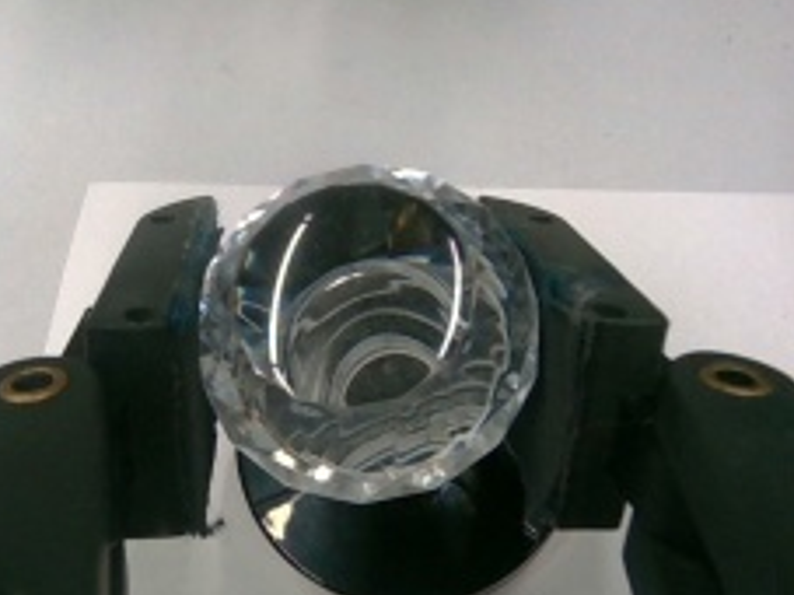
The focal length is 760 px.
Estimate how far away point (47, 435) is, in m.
0.070
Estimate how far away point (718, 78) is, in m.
0.149
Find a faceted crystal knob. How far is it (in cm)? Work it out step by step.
Position in the image: (417, 348)
Opposite edges: (369, 169), (369, 498)
Size in the image = 498 - 169 = 329 px
Real size ≈ 4.2 cm
Distance from the camera = focal length × real size / size in the image = 760 × 4.2 / 329 = 9.7 cm
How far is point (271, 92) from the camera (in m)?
0.167
